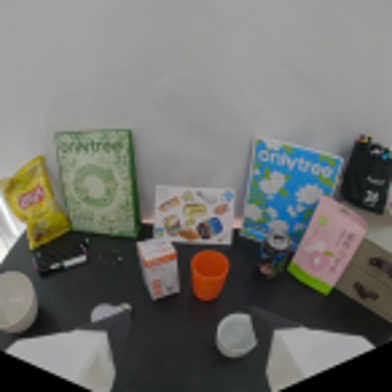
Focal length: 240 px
Q: Which is farther from the spot the photo was taken from, the dark table at (173, 339) or the yellow snack bag at (36, 202)?
A: the yellow snack bag
Q: Can you measure the yellow snack bag at (36, 202) to the white wall at (208, 44)? No need to be exact.
A: 577 millimetres
Q: From this vantage point, how far off is the white wall at (208, 44)? No need to be exact.
A: 409 millimetres
